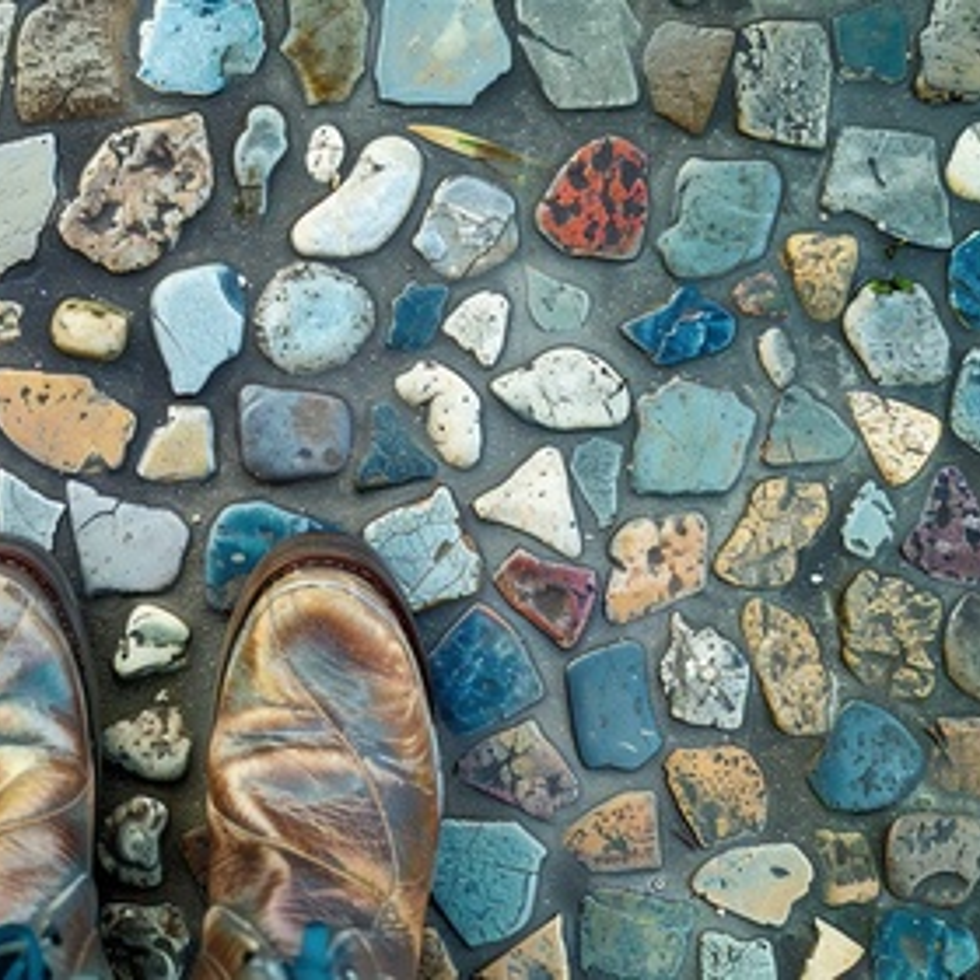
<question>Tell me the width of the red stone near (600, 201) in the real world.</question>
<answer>58 mm</answer>
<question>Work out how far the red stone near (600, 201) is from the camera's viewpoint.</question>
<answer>1145 mm</answer>
